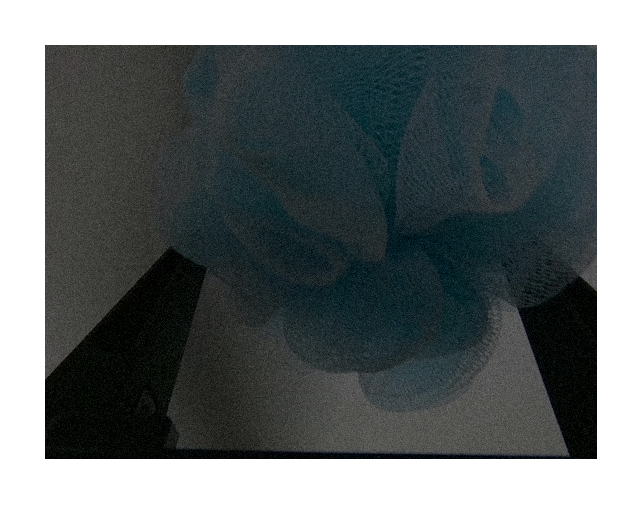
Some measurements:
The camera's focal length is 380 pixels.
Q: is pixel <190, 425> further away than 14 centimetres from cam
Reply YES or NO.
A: YES
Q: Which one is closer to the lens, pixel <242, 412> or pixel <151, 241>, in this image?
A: Pixel <151, 241>
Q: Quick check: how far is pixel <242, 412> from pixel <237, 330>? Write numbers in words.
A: Seven centimetres
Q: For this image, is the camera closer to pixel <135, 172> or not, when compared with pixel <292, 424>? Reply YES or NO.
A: YES
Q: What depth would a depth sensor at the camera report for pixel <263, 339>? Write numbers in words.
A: Twenty-two centimetres
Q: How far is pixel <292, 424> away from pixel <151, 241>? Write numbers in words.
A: Fifteen centimetres
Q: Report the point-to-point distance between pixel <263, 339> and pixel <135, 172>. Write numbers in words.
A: Twelve centimetres
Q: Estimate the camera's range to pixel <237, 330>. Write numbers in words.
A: Twenty-two centimetres
